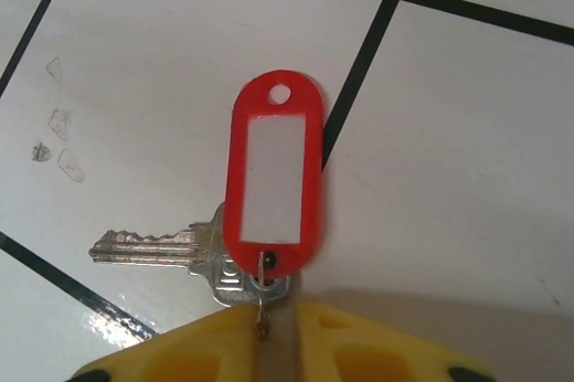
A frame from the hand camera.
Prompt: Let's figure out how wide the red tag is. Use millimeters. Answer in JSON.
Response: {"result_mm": 22}

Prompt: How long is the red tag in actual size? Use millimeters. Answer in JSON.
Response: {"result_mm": 49}

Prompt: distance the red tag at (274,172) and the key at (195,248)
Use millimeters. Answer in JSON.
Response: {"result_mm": 27}

